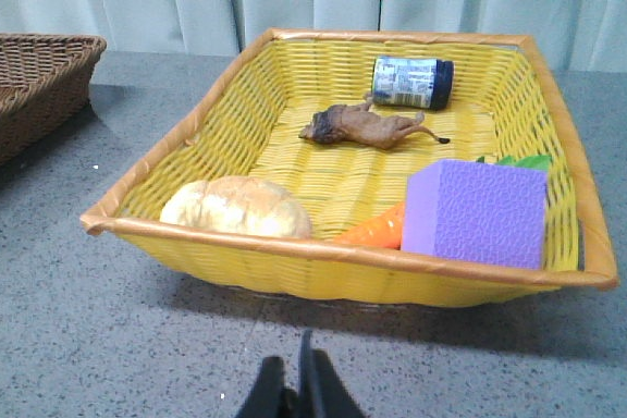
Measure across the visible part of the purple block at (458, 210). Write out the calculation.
True span ≈ 7.8 cm
Edges: (406, 205), (543, 219)
Span in the image = sqrt((543 - 406)^2 + (219 - 205)^2) = 138 px
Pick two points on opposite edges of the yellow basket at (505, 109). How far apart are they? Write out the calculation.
True span ≈ 29.7 cm
Edges: (137, 162), (590, 173)
Span in the image = sqrt((590 - 137)^2 + (173 - 162)^2) = 453 px
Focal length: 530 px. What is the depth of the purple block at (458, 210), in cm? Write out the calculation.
Depth = focal length * true span / span in the image = 530 * 7.8 / 138 = 30.0 cm
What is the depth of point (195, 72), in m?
0.72
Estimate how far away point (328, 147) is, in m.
0.51
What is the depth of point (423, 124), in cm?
53.6
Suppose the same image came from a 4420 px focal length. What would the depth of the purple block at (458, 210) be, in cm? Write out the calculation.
Depth = focal length * true span / span in the image = 4420 * 7.8 / 138 = 249.8 cm
